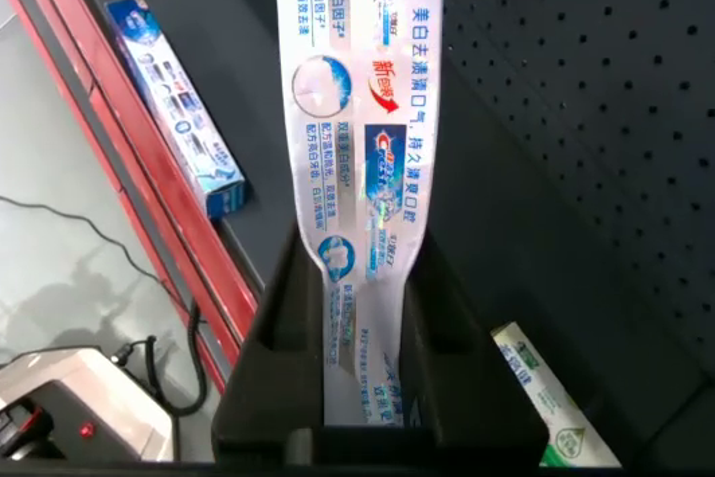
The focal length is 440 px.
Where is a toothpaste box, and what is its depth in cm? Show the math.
Pixel: (203, 156)
Edge pixels: (154, 116), (196, 93)
Apparent size = √((196 - 154)² + (116 - 93)²) = 48 px
True size ≈ 3.7 cm
Depth = focal length · true size / apparent size = 440 · 3.7 / 48 = 33.9 cm
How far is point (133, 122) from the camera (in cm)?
39.5
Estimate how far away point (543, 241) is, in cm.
38.8
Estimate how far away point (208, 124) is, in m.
0.334
